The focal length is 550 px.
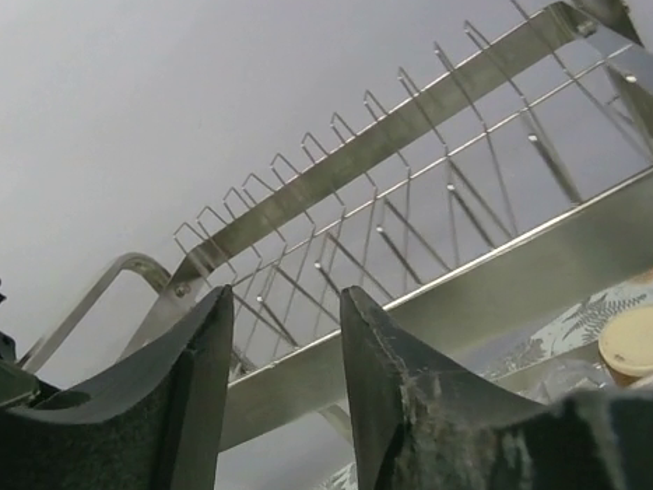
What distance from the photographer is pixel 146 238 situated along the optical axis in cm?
64.5

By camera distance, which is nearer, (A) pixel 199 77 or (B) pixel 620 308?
(A) pixel 199 77

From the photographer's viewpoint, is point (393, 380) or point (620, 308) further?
point (620, 308)

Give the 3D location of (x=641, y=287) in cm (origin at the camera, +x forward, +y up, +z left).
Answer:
(63.8, -4.8, -35.4)

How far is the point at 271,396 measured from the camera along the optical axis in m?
0.23

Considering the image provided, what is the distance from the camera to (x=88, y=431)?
4.6cm

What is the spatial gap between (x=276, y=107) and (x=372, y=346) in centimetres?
54.4

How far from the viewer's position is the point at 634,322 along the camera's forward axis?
0.44 meters

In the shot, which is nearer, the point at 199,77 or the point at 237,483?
the point at 199,77

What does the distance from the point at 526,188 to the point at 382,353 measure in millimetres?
629

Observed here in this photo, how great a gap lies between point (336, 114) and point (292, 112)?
49 millimetres

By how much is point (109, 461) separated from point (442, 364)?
58 mm

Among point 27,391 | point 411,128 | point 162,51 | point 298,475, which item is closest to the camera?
point 27,391

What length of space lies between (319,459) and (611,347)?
1.479 feet

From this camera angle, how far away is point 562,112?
25.75 inches

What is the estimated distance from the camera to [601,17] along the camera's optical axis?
0.29 meters

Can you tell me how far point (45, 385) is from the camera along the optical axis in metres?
0.31

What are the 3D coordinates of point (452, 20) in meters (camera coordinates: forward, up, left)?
(0.605, 0.248, -0.138)

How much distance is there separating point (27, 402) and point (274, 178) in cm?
39.1

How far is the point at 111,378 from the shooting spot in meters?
0.08

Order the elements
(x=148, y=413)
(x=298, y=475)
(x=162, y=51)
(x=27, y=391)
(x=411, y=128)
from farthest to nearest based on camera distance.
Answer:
1. (x=298, y=475)
2. (x=162, y=51)
3. (x=411, y=128)
4. (x=27, y=391)
5. (x=148, y=413)

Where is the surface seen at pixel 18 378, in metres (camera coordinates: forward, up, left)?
(0.309, -0.078, 0.180)

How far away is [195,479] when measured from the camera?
0.09 m
